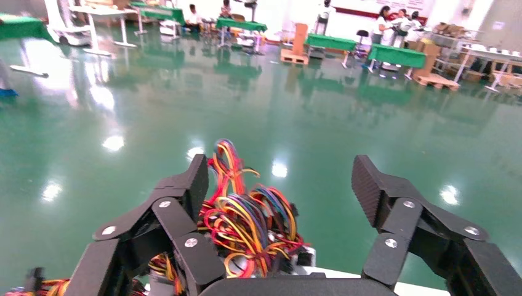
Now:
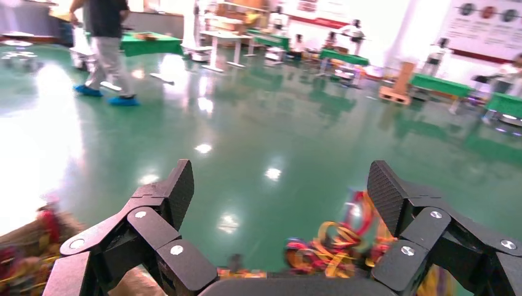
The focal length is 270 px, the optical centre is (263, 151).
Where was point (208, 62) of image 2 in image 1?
[90, 45]
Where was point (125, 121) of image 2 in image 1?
out of view
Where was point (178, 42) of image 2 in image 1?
[39, 24]
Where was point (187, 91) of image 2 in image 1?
[71, 82]
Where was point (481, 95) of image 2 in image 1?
[363, 47]
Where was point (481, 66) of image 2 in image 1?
[360, 21]
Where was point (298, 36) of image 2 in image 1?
[192, 6]
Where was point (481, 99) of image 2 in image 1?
[364, 51]
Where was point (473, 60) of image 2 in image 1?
[354, 17]
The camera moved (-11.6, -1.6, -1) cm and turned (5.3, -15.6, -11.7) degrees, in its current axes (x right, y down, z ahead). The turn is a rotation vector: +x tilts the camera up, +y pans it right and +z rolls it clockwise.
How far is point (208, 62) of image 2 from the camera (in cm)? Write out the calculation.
In image 1: (90, 45)
Lens distortion: small
With the camera's turn undone = (90, 45) rotated by (-5.3, 15.6, 11.7) degrees = (202, 61)
Disparity in x = 202 - 208 = -6 px, too small to triangulate
Estimated depth ≈ 517.5 cm
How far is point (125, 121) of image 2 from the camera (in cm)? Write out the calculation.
In image 1: out of view, so can't triangulate
Estimated depth ≈ 269.1 cm
